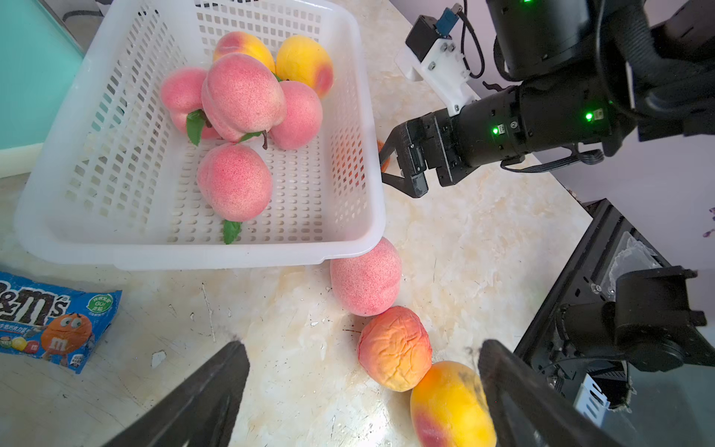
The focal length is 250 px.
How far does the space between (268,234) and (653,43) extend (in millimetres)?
340

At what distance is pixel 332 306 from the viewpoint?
0.972ft

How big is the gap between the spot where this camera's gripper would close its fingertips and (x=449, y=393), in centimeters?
18.7

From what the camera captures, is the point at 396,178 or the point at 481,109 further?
the point at 396,178

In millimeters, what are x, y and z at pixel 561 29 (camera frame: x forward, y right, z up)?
(158, 128, 110)

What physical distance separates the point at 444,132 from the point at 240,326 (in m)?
0.273

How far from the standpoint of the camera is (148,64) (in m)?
0.278

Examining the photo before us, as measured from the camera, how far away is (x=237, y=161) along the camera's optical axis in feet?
0.799

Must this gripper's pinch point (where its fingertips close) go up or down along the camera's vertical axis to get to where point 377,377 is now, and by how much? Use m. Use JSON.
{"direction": "down", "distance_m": 0.096}

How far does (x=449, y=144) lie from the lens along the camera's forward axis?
0.776 ft

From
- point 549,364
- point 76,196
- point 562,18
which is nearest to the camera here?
point 562,18

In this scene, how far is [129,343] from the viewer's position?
0.757ft

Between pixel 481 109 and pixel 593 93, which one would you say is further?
pixel 481 109

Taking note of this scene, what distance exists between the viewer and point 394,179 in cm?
27.2

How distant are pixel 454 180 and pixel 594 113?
4.03 inches

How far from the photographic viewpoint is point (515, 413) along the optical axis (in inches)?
3.13

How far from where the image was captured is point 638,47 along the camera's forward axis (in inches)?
5.58

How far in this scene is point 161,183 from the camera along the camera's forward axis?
0.925 feet

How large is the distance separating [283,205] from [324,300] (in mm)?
123

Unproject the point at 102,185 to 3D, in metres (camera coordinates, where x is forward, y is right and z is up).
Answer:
(0.213, -0.220, 0.023)

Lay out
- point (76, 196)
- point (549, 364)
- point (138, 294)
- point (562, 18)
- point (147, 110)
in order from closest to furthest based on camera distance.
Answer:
point (562, 18) < point (76, 196) < point (138, 294) < point (147, 110) < point (549, 364)

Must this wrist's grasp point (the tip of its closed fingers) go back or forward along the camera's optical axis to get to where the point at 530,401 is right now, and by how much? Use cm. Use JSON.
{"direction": "back", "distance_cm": 2.6}

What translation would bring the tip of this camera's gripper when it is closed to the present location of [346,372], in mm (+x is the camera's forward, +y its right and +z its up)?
(177, -15, -110)

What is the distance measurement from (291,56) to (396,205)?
0.238 m

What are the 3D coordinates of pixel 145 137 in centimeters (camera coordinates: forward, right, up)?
(26.6, -22.8, 7.7)

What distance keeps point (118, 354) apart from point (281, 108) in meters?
0.264

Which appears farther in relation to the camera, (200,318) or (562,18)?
(200,318)
